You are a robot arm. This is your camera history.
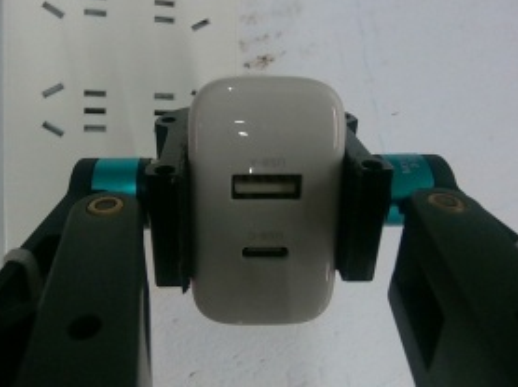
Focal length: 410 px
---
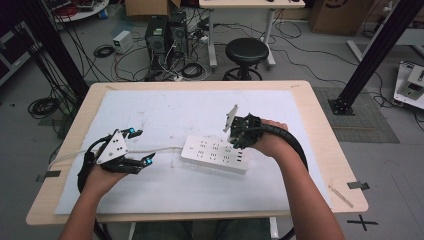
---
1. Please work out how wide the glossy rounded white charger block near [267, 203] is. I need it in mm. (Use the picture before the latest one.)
31 millimetres or so.
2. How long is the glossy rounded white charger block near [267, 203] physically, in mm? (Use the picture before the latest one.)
Estimated 57 millimetres.
